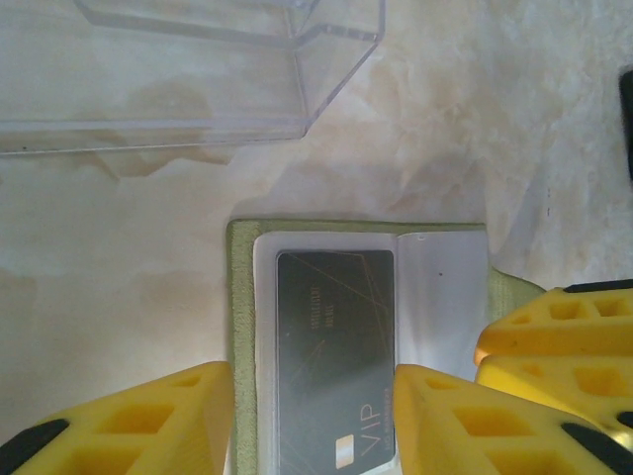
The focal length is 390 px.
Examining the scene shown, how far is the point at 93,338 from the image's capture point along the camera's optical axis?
10.6cm

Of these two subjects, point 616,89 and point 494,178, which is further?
point 616,89

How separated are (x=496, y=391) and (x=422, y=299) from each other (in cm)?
10.2

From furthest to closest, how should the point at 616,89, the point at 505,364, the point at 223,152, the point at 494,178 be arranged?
the point at 616,89
the point at 494,178
the point at 223,152
the point at 505,364

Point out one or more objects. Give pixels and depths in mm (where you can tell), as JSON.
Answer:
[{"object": "blackish credit card", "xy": [332, 335], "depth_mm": 145}, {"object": "clear plastic box", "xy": [198, 70]}]

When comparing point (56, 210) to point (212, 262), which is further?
point (212, 262)

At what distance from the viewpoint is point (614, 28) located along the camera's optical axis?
36.7cm

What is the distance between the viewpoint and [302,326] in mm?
137

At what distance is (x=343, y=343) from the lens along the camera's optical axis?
0.15 m

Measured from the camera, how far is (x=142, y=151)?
0.376 ft

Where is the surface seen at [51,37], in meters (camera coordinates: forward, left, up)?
(0.101, 0.067, 0.053)

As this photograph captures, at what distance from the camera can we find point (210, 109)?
4.97 inches

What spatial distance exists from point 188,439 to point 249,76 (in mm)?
115

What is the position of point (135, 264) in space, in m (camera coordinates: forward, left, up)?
(0.113, 0.051, -0.007)

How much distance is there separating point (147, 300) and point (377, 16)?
0.508ft

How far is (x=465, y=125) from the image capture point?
215mm

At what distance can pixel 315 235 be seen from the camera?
0.469ft

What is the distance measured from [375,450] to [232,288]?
8.9 cm
